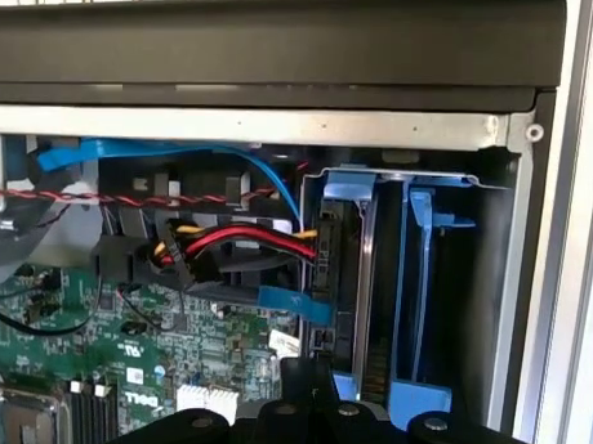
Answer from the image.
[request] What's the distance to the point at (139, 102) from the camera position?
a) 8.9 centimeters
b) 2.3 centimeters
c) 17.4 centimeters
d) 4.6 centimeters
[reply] c) 17.4 centimeters
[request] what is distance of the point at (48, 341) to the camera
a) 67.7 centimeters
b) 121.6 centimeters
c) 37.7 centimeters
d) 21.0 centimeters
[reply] c) 37.7 centimeters
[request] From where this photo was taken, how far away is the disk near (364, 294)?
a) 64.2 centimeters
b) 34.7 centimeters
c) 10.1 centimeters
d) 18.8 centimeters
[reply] d) 18.8 centimeters
